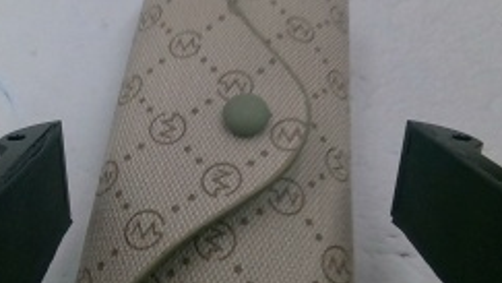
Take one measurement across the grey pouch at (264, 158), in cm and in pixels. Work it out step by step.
Actual span ≈ 5.6 cm
Endpoints: (114, 123), (348, 178)
Span in the image = √((348 − 114)² + (178 − 123)²) = 240 px
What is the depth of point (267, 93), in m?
0.10
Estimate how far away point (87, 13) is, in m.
0.15
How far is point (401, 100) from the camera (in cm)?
13.9
